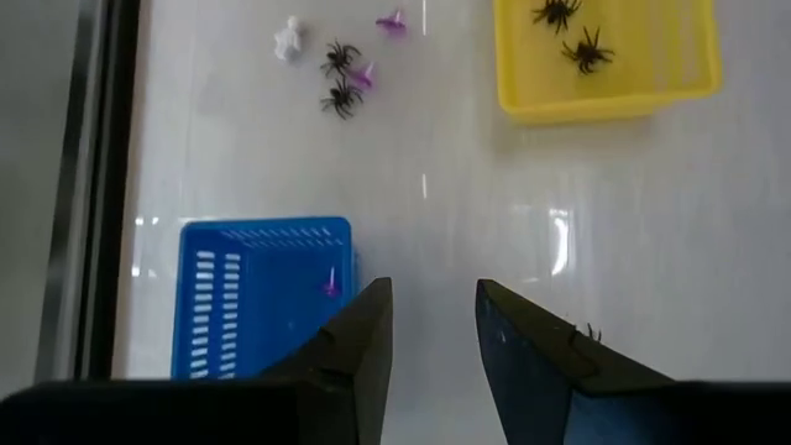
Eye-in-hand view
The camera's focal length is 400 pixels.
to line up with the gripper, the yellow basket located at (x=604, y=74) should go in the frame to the left.
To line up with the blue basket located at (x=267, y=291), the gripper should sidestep left.
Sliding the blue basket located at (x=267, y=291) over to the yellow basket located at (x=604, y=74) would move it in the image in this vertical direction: up.
